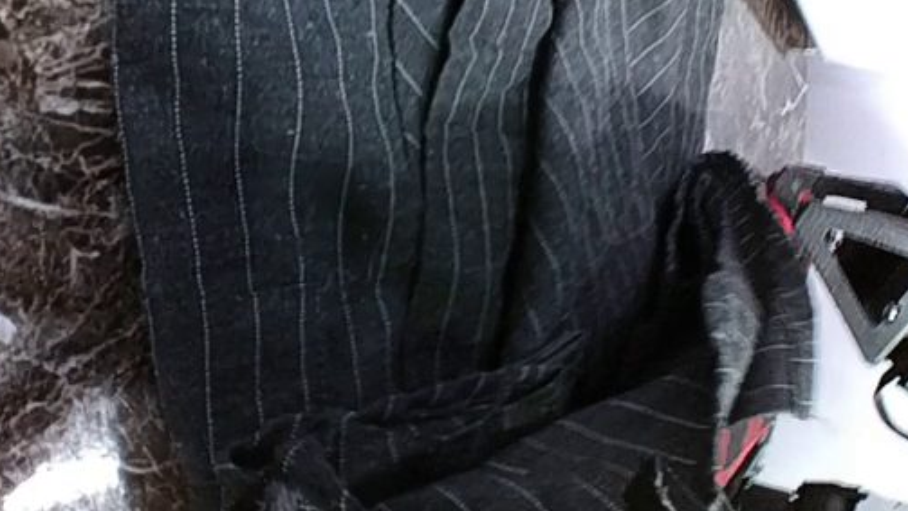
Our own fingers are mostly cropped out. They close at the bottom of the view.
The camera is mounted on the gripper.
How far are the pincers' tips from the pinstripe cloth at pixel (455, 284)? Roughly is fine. About 3 inches.
